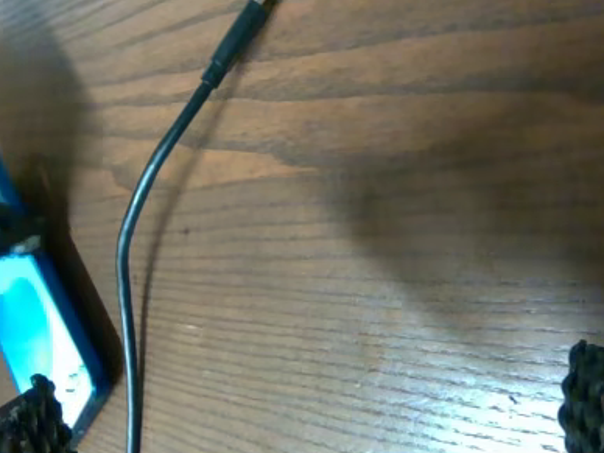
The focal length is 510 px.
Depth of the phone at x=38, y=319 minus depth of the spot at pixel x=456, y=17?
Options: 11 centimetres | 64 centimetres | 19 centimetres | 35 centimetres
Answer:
11 centimetres
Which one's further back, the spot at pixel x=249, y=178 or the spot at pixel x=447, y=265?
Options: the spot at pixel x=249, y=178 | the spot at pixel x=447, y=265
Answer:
the spot at pixel x=249, y=178
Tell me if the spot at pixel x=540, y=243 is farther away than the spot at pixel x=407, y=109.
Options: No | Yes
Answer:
No
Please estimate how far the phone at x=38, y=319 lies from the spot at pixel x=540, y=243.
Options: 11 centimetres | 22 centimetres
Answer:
22 centimetres
